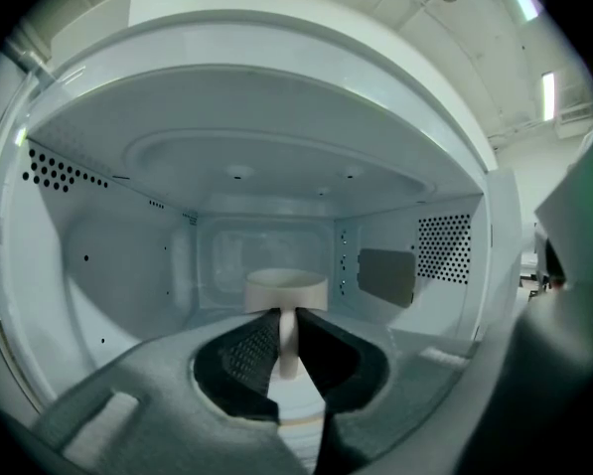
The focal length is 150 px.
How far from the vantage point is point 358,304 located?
242 millimetres

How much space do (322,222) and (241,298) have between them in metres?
0.222

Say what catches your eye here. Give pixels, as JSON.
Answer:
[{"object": "pale cup", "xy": [284, 286]}]

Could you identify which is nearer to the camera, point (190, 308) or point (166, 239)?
point (166, 239)

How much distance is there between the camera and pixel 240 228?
269 mm

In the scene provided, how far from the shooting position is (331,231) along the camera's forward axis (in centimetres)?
31.6

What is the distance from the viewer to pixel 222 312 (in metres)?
0.244

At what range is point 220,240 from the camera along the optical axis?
10.21 inches

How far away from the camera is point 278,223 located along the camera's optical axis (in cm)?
28.7

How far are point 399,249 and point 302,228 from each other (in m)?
0.180

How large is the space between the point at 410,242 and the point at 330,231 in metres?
0.174

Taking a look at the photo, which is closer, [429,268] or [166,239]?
[429,268]

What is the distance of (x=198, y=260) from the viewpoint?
0.803 feet

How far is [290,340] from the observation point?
10.6 centimetres

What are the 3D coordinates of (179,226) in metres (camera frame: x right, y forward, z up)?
(-0.185, 0.200, 0.017)

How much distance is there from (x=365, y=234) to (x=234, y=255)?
0.768 feet

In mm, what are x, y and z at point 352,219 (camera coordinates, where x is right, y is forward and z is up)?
(103, 267, 34)

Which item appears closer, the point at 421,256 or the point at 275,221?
the point at 421,256
